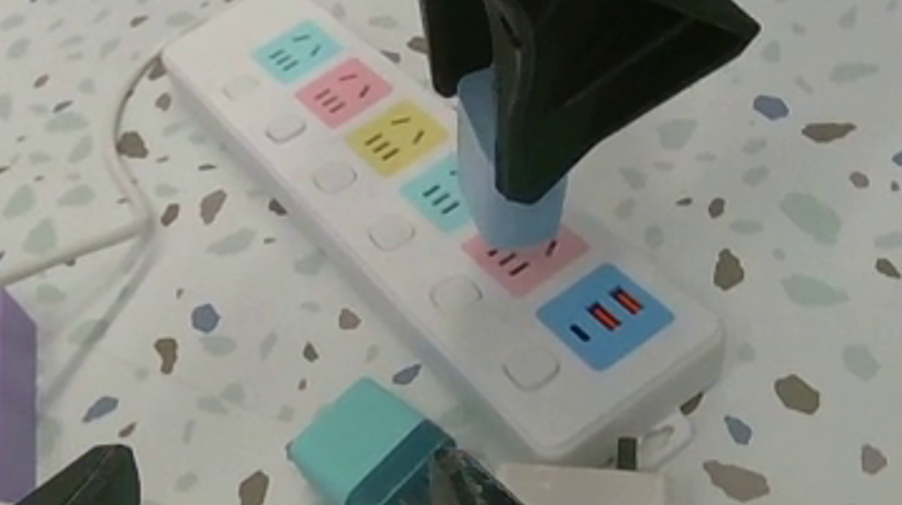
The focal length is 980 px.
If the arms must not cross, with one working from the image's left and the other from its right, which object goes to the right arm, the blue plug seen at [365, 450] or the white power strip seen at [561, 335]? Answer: the white power strip
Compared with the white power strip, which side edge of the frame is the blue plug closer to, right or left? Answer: left
